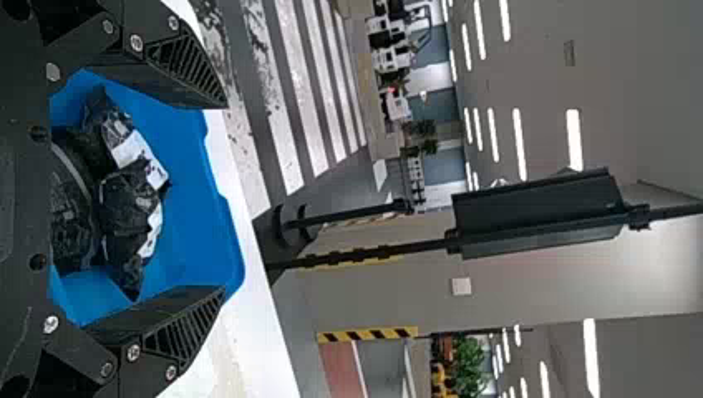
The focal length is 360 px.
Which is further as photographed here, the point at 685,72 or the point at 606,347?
the point at 606,347

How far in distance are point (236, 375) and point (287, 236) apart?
2.107m

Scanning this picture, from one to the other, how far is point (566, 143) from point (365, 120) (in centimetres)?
363.5

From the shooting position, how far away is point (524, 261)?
2408 millimetres

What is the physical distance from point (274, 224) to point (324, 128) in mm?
1805

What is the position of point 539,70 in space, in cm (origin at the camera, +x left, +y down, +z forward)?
(-253.9, -172.4, 482.1)

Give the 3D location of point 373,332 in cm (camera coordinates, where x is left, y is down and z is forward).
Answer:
(-16.7, 103.2, 273.8)

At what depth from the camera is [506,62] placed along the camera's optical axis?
255.08 inches

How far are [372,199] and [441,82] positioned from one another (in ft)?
24.918

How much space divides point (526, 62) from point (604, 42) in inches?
91.76

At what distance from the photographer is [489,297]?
98.74 inches

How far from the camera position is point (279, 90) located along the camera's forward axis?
2948mm

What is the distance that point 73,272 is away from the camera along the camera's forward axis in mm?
347

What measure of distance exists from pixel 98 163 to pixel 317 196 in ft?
10.272

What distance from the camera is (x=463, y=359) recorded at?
1011.7 centimetres

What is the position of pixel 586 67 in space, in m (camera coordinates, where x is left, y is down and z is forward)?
(-2.330, -1.301, 3.539)

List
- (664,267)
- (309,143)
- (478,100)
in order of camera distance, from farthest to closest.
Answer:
(478,100)
(309,143)
(664,267)

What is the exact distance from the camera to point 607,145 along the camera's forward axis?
10.869 feet

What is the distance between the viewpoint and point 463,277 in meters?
2.512

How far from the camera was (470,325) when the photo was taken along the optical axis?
2.581 m

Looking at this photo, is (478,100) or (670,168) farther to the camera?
(478,100)

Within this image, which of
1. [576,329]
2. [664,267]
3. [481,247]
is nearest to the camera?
[481,247]

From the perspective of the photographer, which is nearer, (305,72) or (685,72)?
(685,72)
